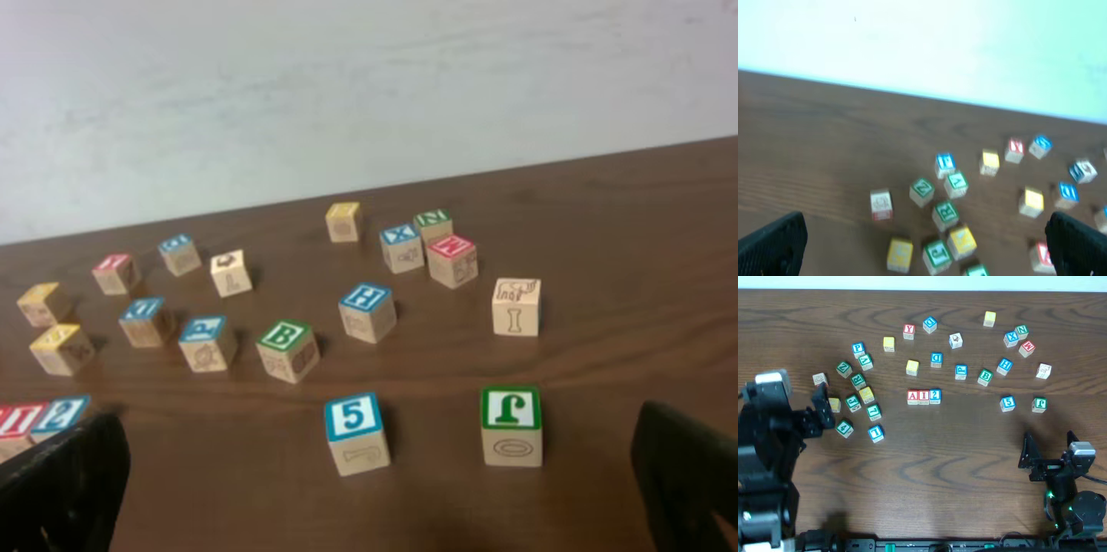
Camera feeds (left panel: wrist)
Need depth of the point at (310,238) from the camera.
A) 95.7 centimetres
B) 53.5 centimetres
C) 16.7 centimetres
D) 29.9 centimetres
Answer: B)
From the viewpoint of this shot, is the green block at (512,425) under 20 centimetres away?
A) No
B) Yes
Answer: A)
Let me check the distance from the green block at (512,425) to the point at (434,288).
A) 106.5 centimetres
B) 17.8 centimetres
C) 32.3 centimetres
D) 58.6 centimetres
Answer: B)
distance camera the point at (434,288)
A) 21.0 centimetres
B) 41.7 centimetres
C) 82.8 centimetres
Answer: B)
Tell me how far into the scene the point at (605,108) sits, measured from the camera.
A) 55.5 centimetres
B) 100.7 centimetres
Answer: A)
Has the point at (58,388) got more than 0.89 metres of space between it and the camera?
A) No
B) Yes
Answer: A)
